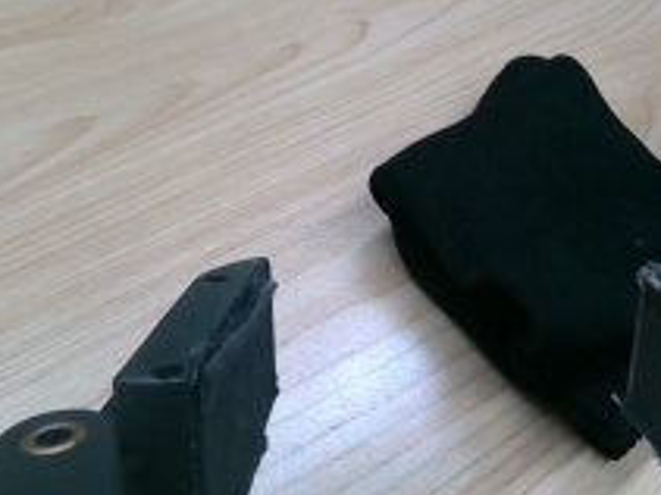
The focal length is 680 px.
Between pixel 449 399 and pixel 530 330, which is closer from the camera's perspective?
pixel 530 330

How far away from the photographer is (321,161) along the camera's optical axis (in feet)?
0.75

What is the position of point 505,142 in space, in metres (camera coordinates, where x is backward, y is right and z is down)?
(-0.194, 0.051, -0.030)

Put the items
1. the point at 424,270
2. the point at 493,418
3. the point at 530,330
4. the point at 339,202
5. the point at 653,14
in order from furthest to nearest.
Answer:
the point at 653,14 → the point at 339,202 → the point at 424,270 → the point at 493,418 → the point at 530,330

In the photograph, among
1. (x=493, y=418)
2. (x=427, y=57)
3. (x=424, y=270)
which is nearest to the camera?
(x=493, y=418)

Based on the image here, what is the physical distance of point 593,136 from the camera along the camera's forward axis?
0.20 m

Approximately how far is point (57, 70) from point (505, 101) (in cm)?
15.7

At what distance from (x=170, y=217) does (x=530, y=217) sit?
0.345 ft

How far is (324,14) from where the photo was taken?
287 millimetres

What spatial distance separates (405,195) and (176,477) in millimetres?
122

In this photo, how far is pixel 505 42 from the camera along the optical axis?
0.28m

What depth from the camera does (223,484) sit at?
0.254 ft

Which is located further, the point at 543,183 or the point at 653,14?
the point at 653,14

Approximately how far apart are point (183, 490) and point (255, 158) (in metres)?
0.16

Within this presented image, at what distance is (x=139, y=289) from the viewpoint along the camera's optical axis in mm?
191

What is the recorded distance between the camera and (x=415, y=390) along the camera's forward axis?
174mm

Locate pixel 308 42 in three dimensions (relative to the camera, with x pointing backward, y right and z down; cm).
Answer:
(-27.3, -0.8, -8.1)

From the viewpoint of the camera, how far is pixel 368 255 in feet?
0.67

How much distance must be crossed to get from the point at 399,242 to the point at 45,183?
0.357 ft

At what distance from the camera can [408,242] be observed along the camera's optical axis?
19.2 centimetres

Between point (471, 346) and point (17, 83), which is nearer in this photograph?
point (471, 346)

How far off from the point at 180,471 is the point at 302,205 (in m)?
0.15

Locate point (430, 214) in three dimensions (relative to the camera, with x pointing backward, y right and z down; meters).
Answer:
(-0.179, 0.027, -0.009)
